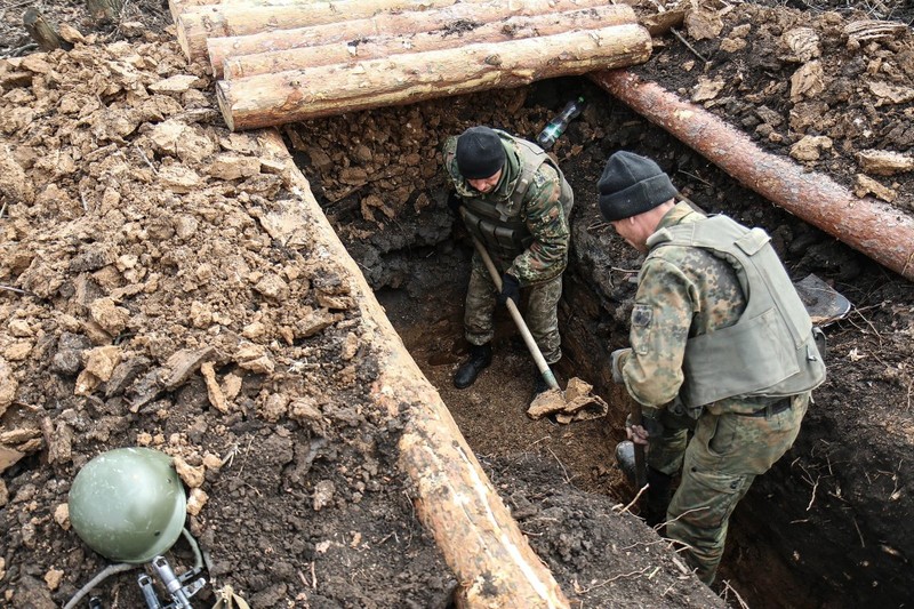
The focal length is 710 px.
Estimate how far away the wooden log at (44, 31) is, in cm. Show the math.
Opposite edges: (28, 8), (68, 49)
Actual size ≈ 35.4 cm
Size in the image = sqrt((68 - 28)^2 + (49 - 8)^2) = 57 px
Depth = focal length * actual size / size in the image = 710 * 35.4 / 57 = 440.9 cm
